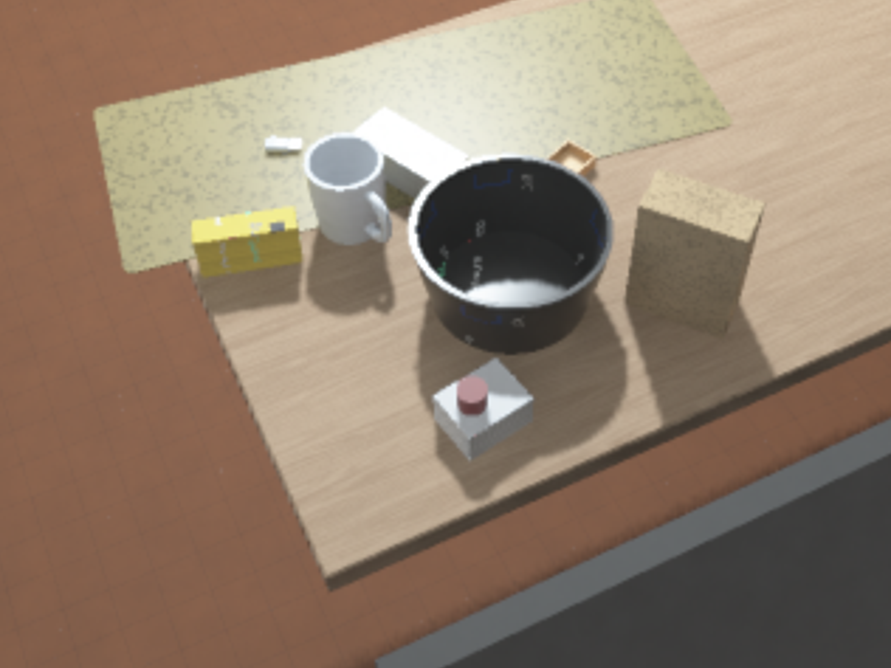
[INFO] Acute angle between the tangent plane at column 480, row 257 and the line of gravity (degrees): 90
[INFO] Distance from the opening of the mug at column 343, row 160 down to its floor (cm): 7.6
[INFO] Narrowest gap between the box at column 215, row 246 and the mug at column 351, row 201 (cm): 1.7
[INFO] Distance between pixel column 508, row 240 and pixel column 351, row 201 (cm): 15.3
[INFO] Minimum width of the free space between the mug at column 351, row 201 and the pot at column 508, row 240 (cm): 2.8
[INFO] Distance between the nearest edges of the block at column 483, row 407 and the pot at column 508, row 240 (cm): 2.1
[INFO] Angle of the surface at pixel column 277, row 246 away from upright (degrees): 1
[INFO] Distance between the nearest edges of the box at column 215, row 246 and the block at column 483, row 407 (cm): 20.7
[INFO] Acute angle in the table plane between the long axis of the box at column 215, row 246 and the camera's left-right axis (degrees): 10
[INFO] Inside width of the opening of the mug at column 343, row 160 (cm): 6.2
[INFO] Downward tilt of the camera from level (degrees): 54
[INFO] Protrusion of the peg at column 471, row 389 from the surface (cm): 2.0
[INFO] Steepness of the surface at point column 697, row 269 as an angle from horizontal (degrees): 90
